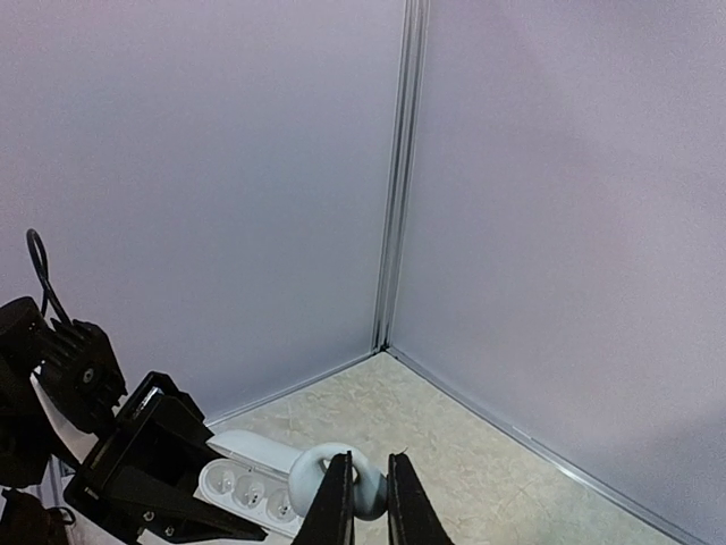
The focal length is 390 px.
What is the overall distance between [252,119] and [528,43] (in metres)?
0.437

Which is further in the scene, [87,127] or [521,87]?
[521,87]

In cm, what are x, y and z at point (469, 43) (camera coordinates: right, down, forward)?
(17.8, -38.8, 56.7)

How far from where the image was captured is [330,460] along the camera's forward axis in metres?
0.093

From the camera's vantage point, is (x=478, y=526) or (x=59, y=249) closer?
(x=59, y=249)

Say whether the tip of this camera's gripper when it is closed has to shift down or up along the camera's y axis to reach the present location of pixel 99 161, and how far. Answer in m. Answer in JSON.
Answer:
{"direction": "up", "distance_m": 0.191}

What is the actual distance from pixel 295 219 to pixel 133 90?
0.336 m

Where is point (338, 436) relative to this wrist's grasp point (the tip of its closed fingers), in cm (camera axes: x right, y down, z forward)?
(-4.6, 22.9, 52.5)

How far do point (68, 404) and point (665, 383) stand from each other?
25.73 inches

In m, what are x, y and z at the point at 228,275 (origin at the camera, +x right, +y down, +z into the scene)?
(-0.216, 0.007, 0.588)

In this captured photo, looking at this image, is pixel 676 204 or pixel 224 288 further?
pixel 224 288

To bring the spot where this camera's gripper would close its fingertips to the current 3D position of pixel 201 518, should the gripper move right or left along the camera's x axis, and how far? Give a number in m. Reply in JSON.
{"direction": "left", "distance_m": 0.077}

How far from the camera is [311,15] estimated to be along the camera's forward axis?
0.506m

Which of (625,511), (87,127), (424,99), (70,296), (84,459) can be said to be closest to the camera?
(84,459)

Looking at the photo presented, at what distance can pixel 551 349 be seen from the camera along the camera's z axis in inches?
22.86

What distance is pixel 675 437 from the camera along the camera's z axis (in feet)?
1.381

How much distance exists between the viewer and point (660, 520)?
424 mm

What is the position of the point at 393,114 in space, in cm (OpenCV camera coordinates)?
(5.4, -29.8, 69.6)

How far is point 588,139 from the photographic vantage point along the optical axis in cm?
46.5

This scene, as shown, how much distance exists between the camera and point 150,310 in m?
0.514

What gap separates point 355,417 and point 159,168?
1.705 ft

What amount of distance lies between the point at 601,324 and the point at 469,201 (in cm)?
30.4

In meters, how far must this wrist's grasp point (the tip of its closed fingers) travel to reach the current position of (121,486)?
0.141

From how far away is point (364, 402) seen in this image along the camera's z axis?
2.300 feet

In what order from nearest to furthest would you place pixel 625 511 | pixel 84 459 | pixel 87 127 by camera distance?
1. pixel 84 459
2. pixel 87 127
3. pixel 625 511

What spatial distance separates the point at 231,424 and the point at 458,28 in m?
0.795

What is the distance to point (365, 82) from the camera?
626 mm
